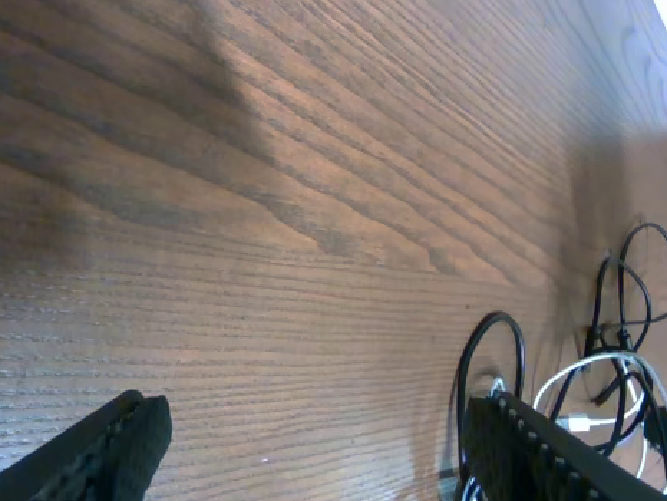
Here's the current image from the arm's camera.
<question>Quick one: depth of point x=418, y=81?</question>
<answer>Maybe 23.5 cm.</answer>
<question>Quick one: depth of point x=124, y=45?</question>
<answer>Maybe 13.4 cm.</answer>
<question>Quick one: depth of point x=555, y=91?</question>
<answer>Maybe 35.9 cm.</answer>
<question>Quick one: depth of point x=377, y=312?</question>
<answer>Maybe 22.3 cm.</answer>
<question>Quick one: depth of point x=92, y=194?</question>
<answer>Maybe 13.0 cm.</answer>
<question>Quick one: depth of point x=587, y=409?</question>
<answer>Maybe 46.2 cm.</answer>
